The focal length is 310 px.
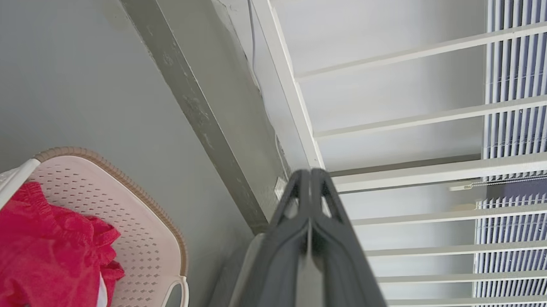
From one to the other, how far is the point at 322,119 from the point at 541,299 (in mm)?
1134

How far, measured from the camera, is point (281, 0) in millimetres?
726

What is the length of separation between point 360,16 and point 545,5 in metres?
0.414

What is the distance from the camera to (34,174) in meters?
0.419

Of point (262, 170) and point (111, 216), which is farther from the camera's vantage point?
point (262, 170)

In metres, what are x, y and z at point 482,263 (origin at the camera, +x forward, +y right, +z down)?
(1.130, 0.823, 0.434)

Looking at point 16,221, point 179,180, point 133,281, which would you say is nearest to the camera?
point 16,221

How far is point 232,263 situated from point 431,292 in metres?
0.996

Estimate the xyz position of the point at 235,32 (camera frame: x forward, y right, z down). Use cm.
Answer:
(97.7, -11.7, -37.7)

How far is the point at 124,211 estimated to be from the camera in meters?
0.479

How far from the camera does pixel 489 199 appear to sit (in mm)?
986

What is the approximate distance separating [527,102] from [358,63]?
1.409 feet

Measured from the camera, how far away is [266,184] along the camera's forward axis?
1.024 meters

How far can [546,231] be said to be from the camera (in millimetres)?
982

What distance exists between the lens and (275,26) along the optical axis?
2.492ft

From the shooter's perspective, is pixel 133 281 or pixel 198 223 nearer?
pixel 133 281

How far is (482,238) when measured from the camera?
1069 millimetres

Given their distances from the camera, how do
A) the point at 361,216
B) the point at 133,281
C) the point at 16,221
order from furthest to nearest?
the point at 361,216 > the point at 133,281 > the point at 16,221

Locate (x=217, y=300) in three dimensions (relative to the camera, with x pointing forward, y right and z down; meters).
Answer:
(0.705, -0.129, 0.337)

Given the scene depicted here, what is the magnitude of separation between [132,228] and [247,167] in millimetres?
445

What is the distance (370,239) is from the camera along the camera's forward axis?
1210 mm

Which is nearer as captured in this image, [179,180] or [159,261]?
[159,261]

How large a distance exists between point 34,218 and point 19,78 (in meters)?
0.214
